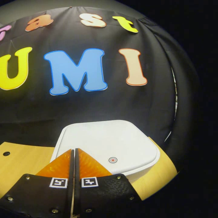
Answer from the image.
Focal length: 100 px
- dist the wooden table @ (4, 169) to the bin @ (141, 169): 56.3 centimeters
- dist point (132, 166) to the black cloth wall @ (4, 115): 72.7 centimeters
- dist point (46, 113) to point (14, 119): 23.9 centimeters
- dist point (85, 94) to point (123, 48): 42.7 centimeters
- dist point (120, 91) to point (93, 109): 20.5 centimeters
